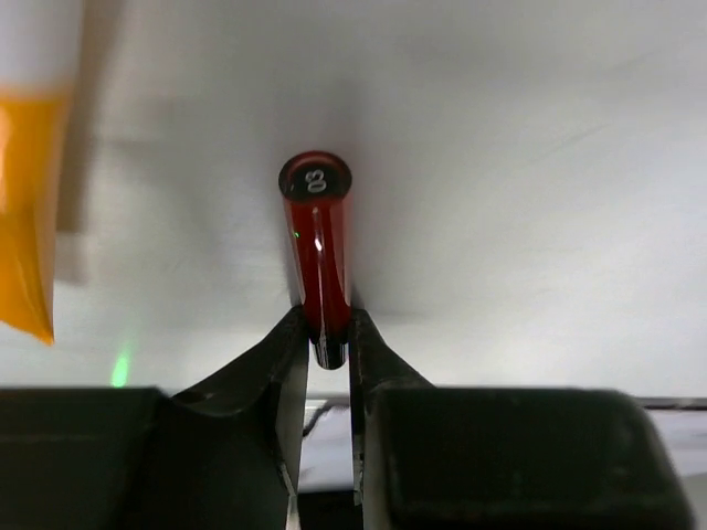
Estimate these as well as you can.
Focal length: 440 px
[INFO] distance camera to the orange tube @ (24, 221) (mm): 79
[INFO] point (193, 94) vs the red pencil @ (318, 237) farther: red pencil @ (318, 237)
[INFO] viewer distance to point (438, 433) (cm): 3
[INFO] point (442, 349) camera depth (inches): 7
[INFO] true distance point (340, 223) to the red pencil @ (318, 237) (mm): 6
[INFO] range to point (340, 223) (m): 0.10
